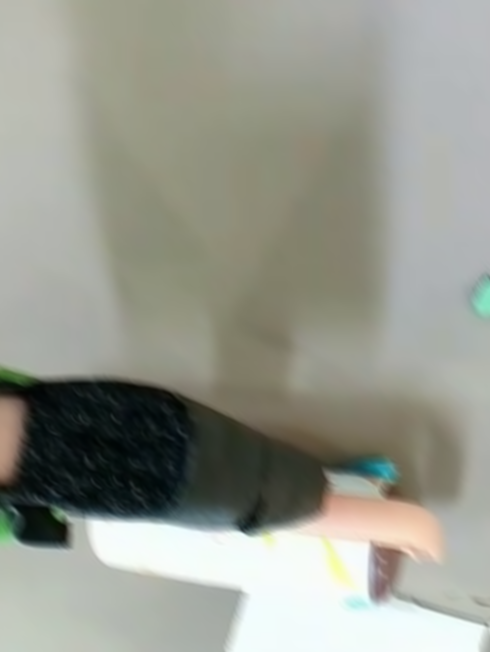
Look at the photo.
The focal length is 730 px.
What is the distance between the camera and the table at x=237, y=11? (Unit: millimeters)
168
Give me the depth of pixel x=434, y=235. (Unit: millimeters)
186
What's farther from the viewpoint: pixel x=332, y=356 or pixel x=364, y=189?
pixel x=332, y=356
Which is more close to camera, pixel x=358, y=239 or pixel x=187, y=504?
pixel x=187, y=504
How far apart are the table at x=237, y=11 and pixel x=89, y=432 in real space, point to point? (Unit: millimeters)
117
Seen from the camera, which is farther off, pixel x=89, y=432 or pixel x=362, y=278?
pixel x=362, y=278
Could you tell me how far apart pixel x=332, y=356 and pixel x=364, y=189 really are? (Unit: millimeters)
56
